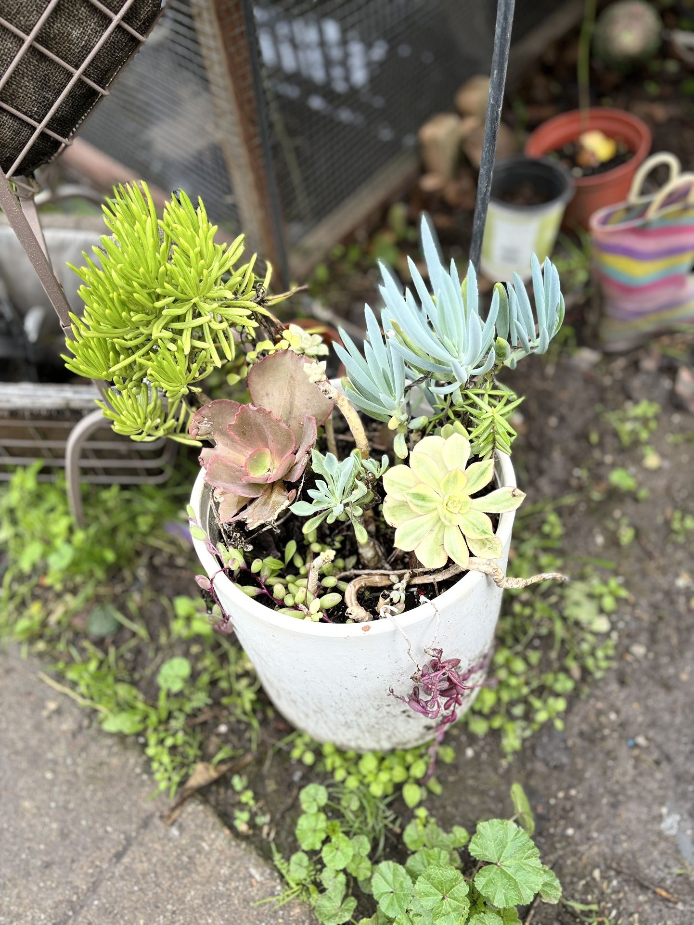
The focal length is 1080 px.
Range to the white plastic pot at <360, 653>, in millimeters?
885
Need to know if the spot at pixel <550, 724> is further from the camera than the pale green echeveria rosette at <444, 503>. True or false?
True
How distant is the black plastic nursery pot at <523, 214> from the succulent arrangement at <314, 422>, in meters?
0.728
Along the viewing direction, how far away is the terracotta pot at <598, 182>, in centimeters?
158.5
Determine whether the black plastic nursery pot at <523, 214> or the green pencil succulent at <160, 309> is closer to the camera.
green pencil succulent
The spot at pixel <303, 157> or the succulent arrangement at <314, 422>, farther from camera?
spot at pixel <303, 157>
